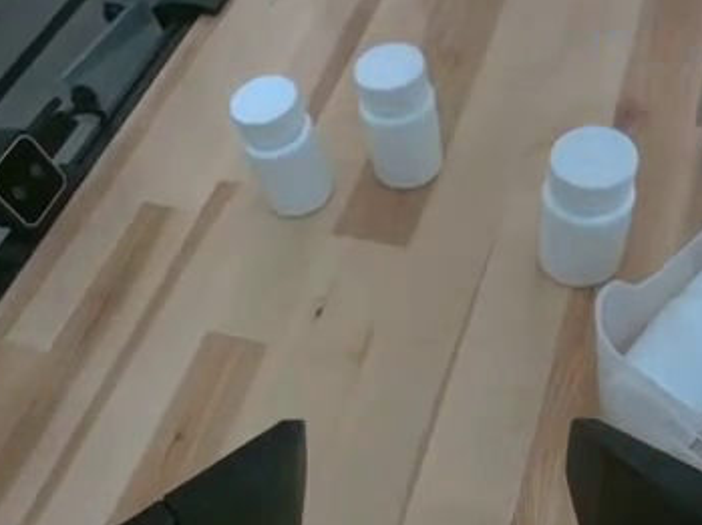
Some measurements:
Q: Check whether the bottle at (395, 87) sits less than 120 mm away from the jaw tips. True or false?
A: false
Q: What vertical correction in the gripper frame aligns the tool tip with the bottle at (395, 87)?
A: up: 56 mm
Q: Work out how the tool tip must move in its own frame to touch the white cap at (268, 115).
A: left: 65 mm, then up: 43 mm, then forward: 244 mm
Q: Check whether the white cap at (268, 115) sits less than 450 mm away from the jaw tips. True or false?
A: true
